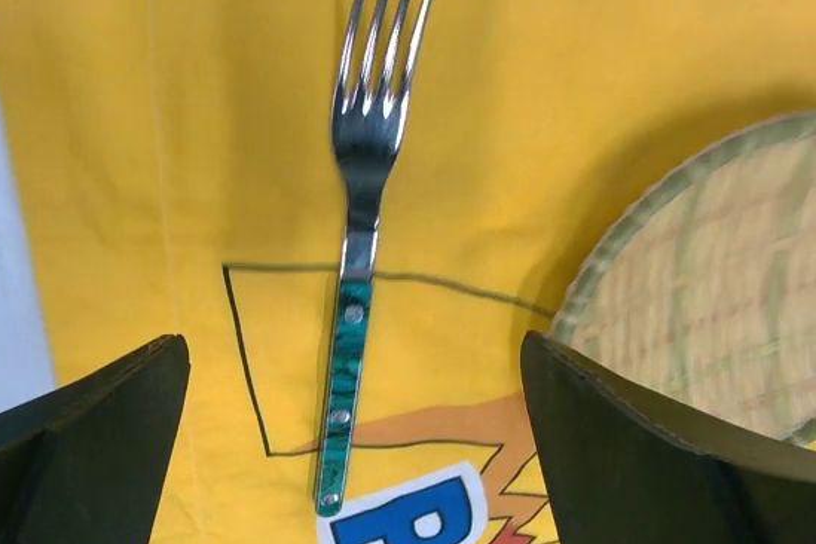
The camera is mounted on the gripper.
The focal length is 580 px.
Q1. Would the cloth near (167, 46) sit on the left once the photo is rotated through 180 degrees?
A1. no

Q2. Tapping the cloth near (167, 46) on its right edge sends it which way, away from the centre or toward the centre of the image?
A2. away from the centre

